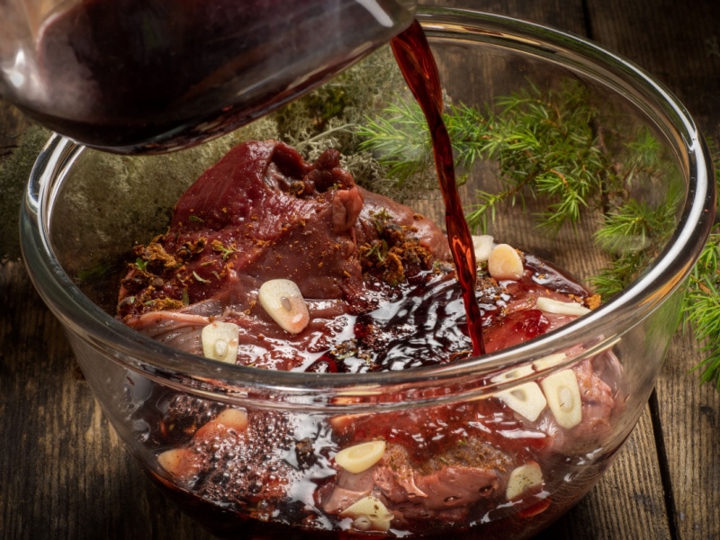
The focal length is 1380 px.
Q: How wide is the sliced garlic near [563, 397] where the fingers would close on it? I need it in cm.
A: 1.2 cm
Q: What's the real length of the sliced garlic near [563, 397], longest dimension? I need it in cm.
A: 2.1 cm
